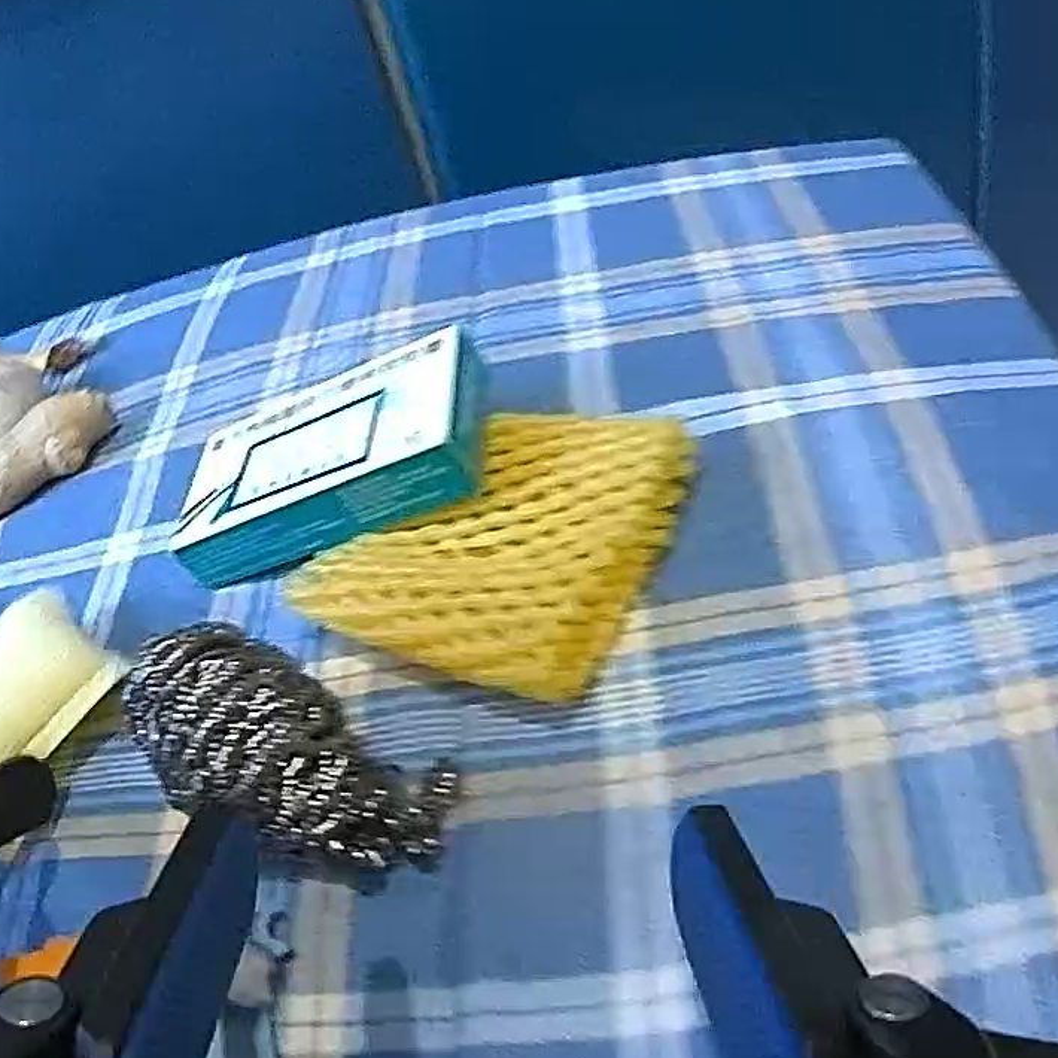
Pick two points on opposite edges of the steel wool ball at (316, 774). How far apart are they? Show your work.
Physical size: about 7.5 cm
Endpoints: (128, 677), (441, 839)
Size in the image = sqrt((441 - 128)^2 + (839 - 677)^2) = 352 px
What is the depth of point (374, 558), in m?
0.22
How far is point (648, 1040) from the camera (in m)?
0.15
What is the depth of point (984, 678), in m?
0.18
